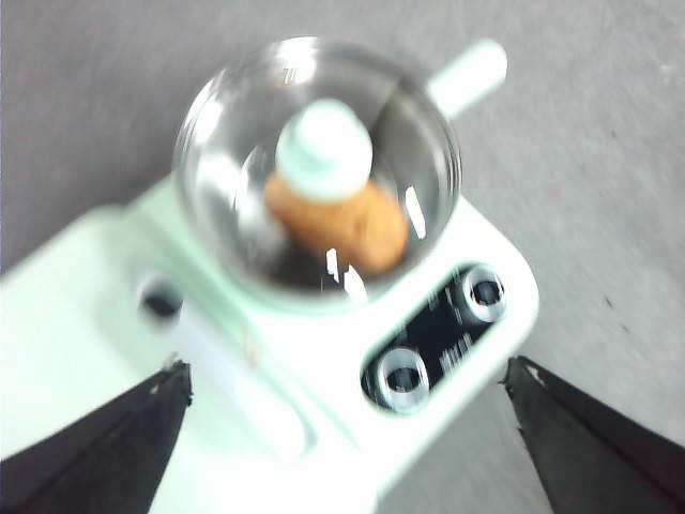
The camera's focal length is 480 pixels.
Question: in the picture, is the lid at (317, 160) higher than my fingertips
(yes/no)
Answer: yes

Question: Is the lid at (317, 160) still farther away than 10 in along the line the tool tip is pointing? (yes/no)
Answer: no

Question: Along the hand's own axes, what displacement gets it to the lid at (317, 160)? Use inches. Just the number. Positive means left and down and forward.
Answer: 0.7, -1.3, 5.1

